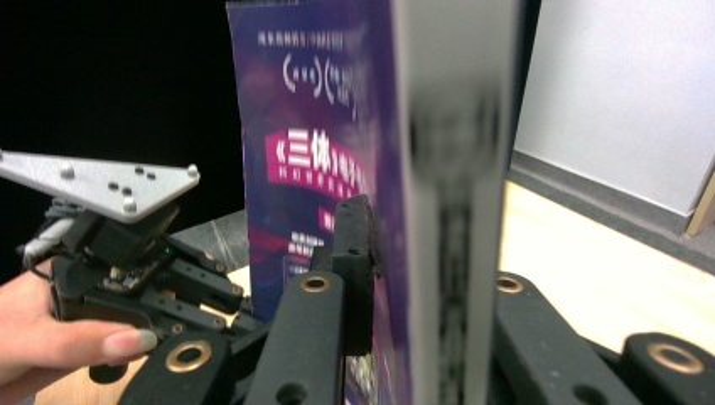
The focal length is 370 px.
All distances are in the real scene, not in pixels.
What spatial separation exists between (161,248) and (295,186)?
11.2 cm

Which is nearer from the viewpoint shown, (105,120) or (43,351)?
(43,351)

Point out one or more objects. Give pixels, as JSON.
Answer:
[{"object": "cover", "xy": [322, 127]}]

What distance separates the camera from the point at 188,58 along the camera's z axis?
1067 millimetres

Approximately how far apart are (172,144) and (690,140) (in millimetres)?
1667

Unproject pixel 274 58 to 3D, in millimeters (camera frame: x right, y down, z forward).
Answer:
(-35, -62, 158)

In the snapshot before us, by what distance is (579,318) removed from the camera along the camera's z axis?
1.101ft

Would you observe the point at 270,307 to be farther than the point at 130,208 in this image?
Yes

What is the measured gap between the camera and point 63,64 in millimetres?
928

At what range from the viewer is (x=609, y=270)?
381mm

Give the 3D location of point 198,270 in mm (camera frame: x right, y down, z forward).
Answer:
(-101, 44, 235)

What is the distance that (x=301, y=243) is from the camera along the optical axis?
0.619ft

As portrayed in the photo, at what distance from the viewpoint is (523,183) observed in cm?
166.9

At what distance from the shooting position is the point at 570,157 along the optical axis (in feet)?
5.056

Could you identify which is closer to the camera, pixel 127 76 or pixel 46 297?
pixel 46 297

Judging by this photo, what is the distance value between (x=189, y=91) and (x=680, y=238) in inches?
67.99

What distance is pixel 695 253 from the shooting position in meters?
1.215

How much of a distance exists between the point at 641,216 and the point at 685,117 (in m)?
0.391
